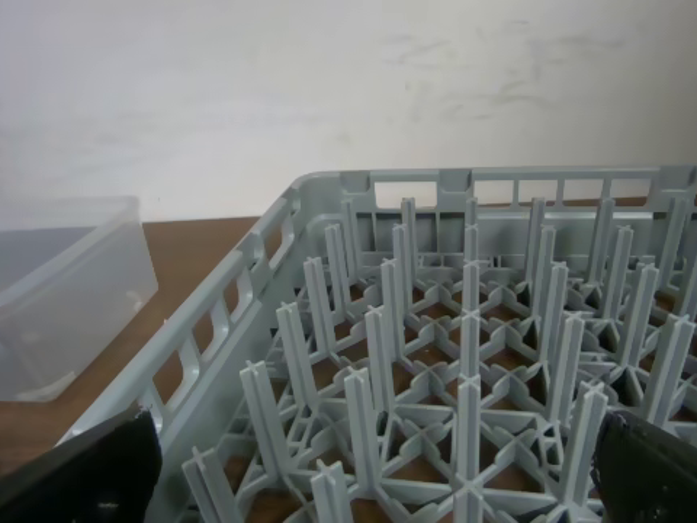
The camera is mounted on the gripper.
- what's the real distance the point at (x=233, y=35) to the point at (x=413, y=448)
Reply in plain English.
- The distance of the point at (x=233, y=35) from the point at (x=413, y=448) is about 48.0 centimeters.
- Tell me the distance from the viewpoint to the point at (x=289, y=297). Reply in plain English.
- From the viewpoint of this photo, the point at (x=289, y=297) is 40.5 centimeters away.
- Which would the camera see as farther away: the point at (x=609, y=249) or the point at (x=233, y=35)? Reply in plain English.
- Comparing how far the point at (x=609, y=249) and the point at (x=233, y=35) are from the camera, the farther is the point at (x=233, y=35).
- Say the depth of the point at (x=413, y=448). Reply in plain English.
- Seen from the camera, the point at (x=413, y=448) lies at a depth of 27.5 centimeters.
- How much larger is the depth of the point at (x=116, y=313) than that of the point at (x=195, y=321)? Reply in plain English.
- Behind the point at (x=195, y=321), at a greater camera distance, sits the point at (x=116, y=313), by 14.9 centimeters.
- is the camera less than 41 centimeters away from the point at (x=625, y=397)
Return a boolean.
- True
